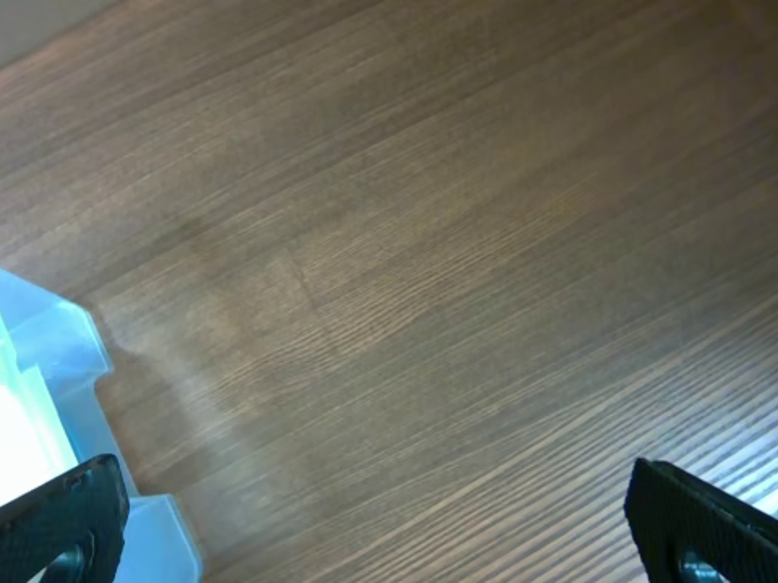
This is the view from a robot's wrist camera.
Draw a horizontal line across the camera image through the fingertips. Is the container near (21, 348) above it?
yes
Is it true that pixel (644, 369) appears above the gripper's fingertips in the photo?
yes
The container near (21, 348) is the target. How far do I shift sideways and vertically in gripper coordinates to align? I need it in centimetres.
left: 21.0 centimetres and down: 8.2 centimetres
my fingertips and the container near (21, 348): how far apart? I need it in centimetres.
28.9 centimetres
